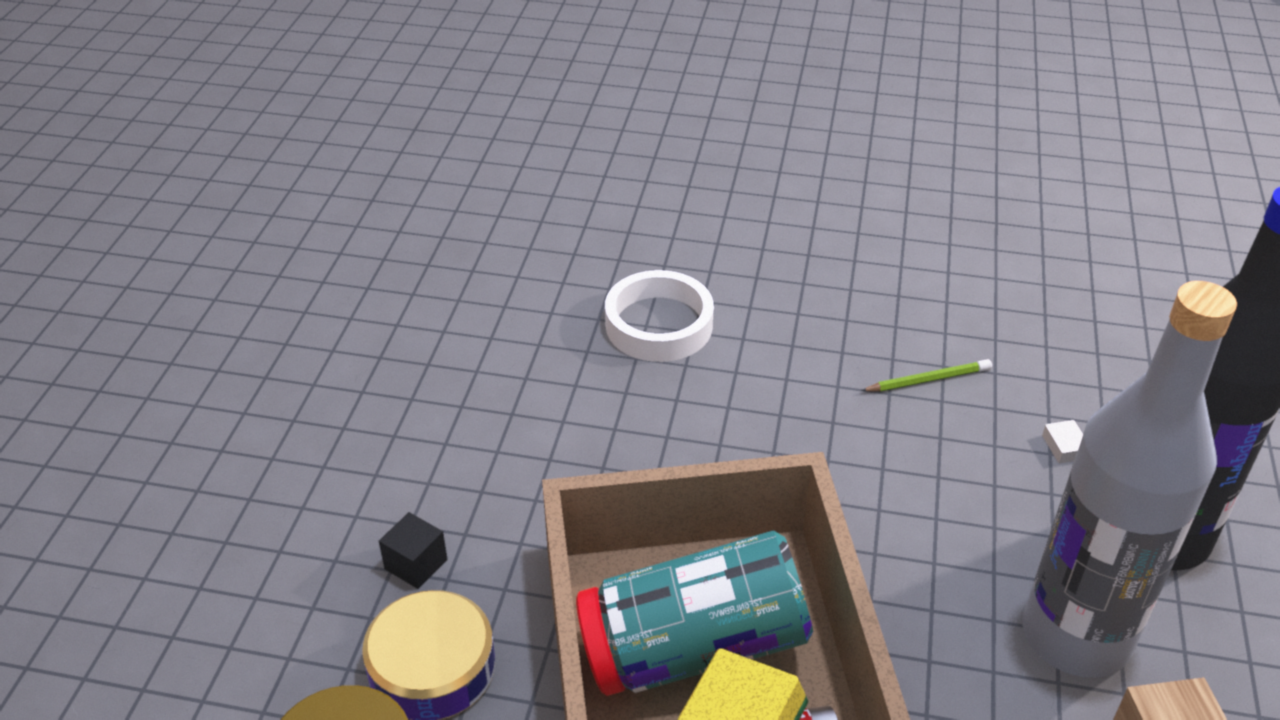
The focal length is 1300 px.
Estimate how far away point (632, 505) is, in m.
0.919
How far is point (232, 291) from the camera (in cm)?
117.1
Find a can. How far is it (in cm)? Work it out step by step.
Location: (430, 654)
Opposite edges: (363, 655), (494, 655)
Size in the image = 494 - 363 = 131 px
True size ≈ 8.5 cm
Depth = focal length × true size / size in the image = 1300 × 8.5 / 131 = 84.4 cm
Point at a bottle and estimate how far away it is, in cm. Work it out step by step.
Location: (1130, 498)
Opposite edges: (1078, 450), (1199, 504)
Size in the image = √((1199 - 1078)² + (504 - 450)²) = 133 px
True size ≈ 7.4 cm
Depth = focal length × true size / size in the image = 1300 × 7.4 / 133 = 72.3 cm
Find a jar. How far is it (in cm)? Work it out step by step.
Location: (693, 614)
Opposite edges: (584, 645), (800, 584)
Size in the image = √((800 - 584)² + (645 - 584)²) = 224 px
True size ≈ 14.1 cm
Depth = focal length × true size / size in the image = 1300 × 14.1 / 224 = 81.8 cm
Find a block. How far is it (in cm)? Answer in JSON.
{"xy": [1063, 440], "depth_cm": 101.9}
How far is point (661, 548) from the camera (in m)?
0.952
